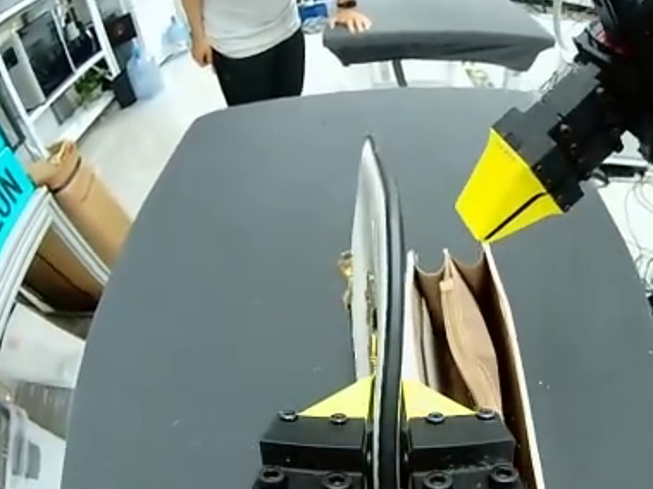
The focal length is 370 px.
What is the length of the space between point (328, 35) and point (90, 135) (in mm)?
3083

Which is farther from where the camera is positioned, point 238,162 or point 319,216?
point 238,162

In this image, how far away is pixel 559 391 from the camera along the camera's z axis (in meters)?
0.267

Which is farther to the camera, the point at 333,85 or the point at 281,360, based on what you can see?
the point at 333,85

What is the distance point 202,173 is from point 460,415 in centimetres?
56.9

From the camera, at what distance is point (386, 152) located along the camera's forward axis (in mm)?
523

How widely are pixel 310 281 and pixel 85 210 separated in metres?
0.840

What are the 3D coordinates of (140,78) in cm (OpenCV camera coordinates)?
(-187.0, -158.3, 295.8)

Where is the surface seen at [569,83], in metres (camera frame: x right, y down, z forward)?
(0.087, -0.061, 0.103)

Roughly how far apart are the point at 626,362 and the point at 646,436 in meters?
0.085

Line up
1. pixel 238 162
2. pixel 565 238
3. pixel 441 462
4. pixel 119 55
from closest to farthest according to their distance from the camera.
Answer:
pixel 441 462, pixel 565 238, pixel 238 162, pixel 119 55

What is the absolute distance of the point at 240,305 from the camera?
39.5cm

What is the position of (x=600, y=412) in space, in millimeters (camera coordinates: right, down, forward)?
(249, 160, 242)

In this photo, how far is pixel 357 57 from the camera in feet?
3.169

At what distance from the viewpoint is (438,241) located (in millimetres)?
403

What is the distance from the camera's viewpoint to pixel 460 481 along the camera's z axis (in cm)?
6.3

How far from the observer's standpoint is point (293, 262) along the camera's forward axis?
42.0cm

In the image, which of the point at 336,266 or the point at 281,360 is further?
the point at 336,266

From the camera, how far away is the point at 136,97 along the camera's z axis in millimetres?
3107

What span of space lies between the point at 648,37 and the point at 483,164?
83mm

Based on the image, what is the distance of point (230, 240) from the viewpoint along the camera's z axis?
46.2cm

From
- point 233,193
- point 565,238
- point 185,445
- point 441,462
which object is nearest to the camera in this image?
point 441,462

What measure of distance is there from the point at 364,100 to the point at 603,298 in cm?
51.7
